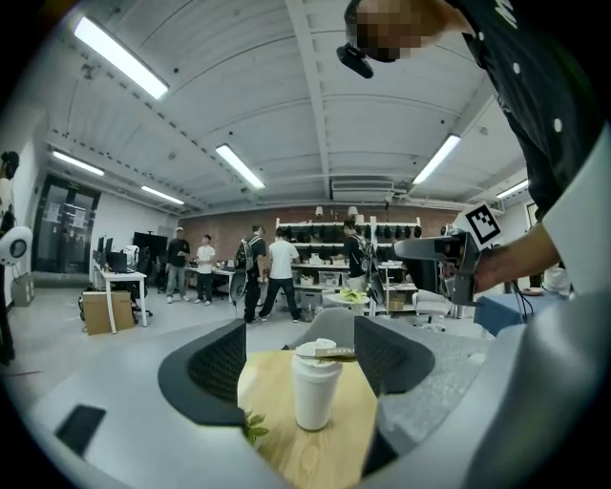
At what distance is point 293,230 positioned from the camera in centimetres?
305.9

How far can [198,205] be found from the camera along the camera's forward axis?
386.1 cm

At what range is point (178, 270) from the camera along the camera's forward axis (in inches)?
103.38

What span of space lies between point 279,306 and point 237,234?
233.5cm

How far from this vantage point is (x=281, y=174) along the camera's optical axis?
9.429 ft

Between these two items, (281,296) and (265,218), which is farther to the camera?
(265,218)

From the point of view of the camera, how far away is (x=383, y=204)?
328.4cm

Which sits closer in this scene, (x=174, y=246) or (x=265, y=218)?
(x=174, y=246)

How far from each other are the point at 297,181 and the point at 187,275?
4295 millimetres

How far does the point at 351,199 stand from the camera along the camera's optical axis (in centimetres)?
327.8

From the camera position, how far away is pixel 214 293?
11.371ft

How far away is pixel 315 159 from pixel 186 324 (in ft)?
11.605

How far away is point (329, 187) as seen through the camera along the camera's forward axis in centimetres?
309.2

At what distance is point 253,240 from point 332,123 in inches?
81.06

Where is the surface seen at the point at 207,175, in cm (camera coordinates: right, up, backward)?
(-216.7, 157.3, -268.6)

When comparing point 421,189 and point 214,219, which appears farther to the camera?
point 214,219

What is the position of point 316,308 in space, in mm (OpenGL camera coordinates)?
(226, -1221, -2694)
